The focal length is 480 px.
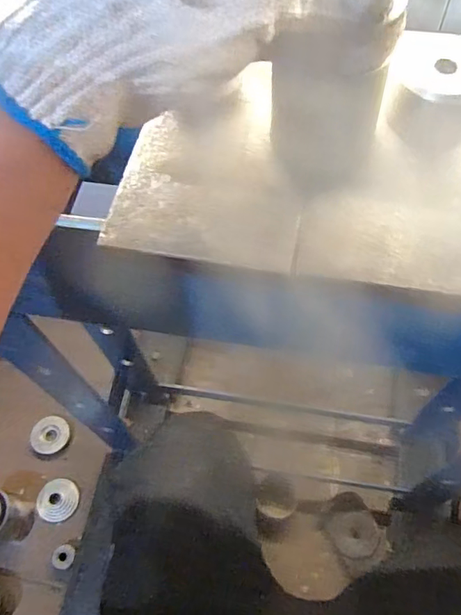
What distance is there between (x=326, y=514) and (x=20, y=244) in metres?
0.753

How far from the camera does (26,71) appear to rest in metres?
0.146

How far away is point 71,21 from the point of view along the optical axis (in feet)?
0.476

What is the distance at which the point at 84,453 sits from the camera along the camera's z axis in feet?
3.002

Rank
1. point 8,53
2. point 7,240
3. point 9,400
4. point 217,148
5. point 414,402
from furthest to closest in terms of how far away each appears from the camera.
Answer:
point 9,400 > point 414,402 > point 217,148 > point 7,240 > point 8,53

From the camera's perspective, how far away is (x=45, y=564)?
2.793ft

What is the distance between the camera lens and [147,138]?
29.0 centimetres

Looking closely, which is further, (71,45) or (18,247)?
(18,247)

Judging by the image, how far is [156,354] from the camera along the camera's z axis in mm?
1001

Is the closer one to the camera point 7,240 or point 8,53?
point 8,53

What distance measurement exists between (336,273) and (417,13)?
0.541 m

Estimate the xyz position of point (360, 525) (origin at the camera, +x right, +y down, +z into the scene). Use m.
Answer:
(0.219, 0.367, 0.774)

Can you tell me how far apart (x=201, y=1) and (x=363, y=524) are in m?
0.804

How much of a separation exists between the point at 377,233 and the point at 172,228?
0.343 feet

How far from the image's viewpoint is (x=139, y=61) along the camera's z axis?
0.510 ft

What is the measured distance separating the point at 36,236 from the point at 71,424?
823 mm

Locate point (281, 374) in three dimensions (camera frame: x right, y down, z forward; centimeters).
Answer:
(11.2, 14.5, 101.8)

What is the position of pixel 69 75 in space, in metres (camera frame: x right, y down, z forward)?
(-0.047, -0.067, 0.150)

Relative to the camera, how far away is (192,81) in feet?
0.546

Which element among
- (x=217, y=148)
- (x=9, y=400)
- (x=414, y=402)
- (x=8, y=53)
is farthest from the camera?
(x=9, y=400)

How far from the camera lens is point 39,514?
34.70 inches

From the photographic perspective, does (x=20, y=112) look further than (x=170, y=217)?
No

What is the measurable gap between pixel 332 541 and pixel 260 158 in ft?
2.335
